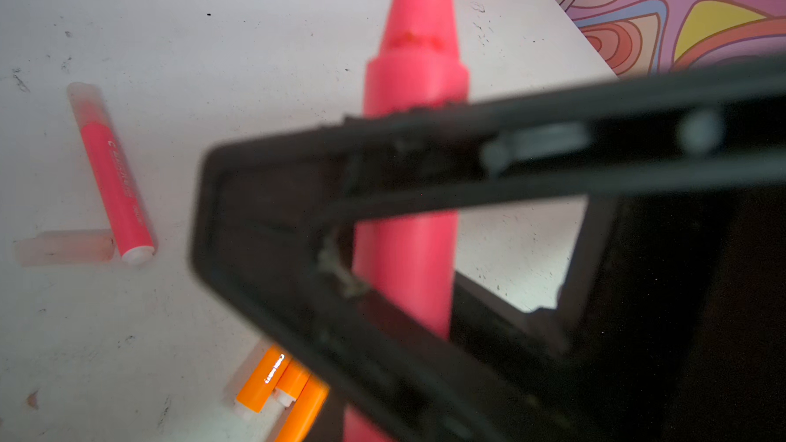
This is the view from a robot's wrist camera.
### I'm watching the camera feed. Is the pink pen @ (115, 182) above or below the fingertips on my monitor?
The pink pen @ (115, 182) appears above the fingertips in the shot.

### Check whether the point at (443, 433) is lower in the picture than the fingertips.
Yes.

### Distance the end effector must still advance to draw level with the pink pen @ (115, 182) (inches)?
The pink pen @ (115, 182): 4.4 inches.

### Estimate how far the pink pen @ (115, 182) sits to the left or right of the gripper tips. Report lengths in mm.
Approximately 192 millimetres left.

